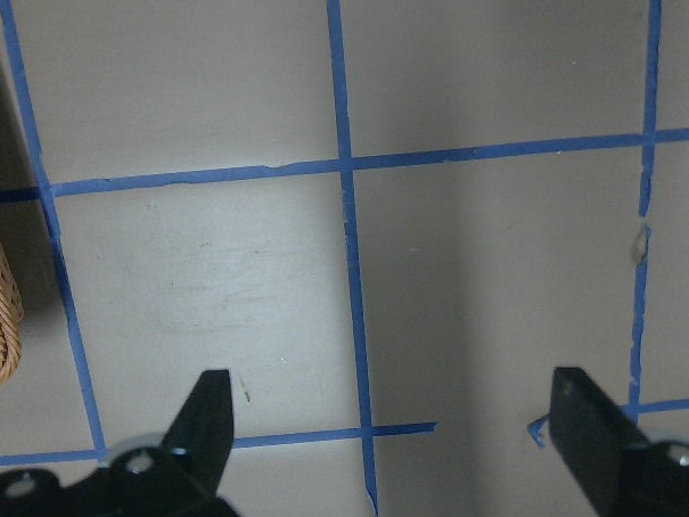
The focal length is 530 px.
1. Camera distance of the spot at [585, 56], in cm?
Its depth is about 39.2 cm.
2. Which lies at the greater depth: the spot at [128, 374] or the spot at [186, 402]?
the spot at [128, 374]
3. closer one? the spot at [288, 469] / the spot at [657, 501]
The spot at [657, 501], by the look of it.
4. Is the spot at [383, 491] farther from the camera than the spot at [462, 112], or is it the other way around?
The spot at [383, 491] sits farther back.
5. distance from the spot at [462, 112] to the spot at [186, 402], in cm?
Around 33.7 cm, point to point.
